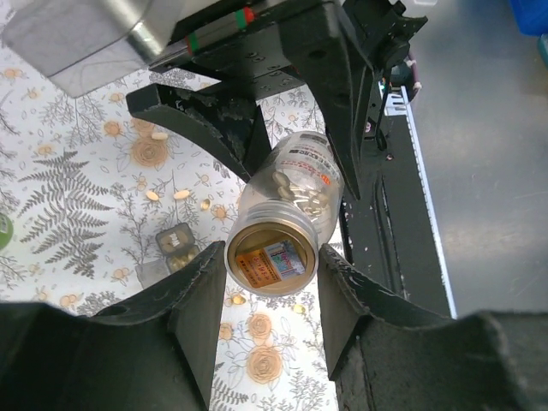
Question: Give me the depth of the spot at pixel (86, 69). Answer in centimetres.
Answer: about 9.5 cm

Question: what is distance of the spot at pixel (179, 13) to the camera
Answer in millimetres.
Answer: about 94 mm

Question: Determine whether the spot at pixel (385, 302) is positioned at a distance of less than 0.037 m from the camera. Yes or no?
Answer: no

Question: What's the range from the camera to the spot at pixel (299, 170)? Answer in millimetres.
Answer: about 165 mm

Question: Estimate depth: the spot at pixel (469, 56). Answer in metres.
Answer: about 0.544 m

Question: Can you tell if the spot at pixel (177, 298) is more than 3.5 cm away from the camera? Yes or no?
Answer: yes

